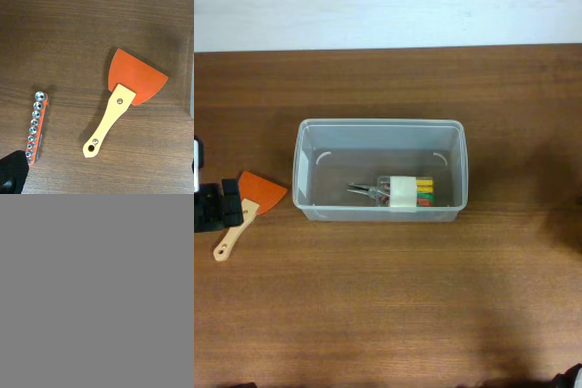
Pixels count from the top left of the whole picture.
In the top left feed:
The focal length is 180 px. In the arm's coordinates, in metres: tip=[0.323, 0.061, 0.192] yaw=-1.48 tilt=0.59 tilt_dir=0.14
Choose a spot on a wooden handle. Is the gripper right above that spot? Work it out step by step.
Wooden handle: pixel (112, 114)
Going straight down, the gripper lands at: (114, 133)
Gap right in the image ~ -0.003 m
Gap up in the image ~ 0.031 m
Image right, in the arm's axes = (cos(yaw), sin(yaw)) = (cos(-1.48), sin(-1.48)) = (0.091, -0.996)
Image up, in the arm's axes = (-sin(yaw), cos(yaw)) = (0.996, 0.091)
Move = gap right * image right + gap up * image up = -0.003 * (0.091, -0.996) + 0.031 * (0.996, 0.091) = (0.031, 0.006) m
Target = tip + move = (0.323, 0.061) + (0.031, 0.006) = (0.354, 0.067) m
Length of the move = sqrt(0.031**2 + 0.006**2) = 0.032 m
Lined up (within 0.02 m)? 0.032 >= 0.02, so no
